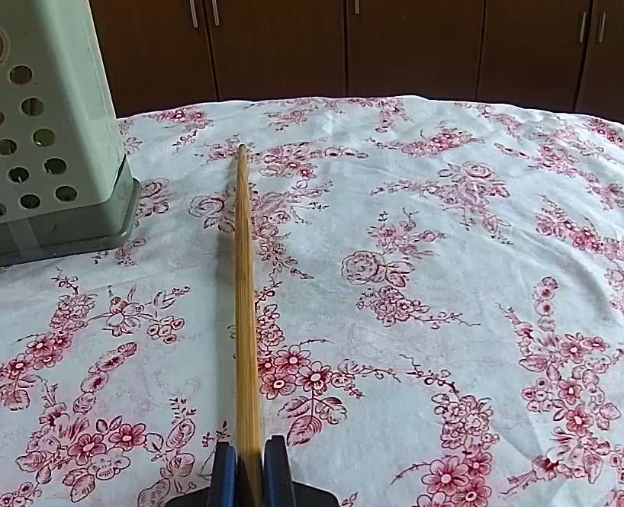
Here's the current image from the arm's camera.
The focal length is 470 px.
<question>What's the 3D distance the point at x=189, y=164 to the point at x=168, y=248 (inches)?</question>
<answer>2.9 inches</answer>
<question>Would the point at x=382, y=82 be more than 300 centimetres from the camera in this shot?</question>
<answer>Nope</answer>
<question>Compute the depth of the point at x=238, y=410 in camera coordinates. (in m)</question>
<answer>0.132 metres</answer>
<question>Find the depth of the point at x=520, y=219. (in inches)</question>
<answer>8.5 inches</answer>
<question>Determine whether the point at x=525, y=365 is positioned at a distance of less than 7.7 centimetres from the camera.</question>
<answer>Nope</answer>
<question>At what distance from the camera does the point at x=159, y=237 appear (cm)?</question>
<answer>20.2 centimetres</answer>
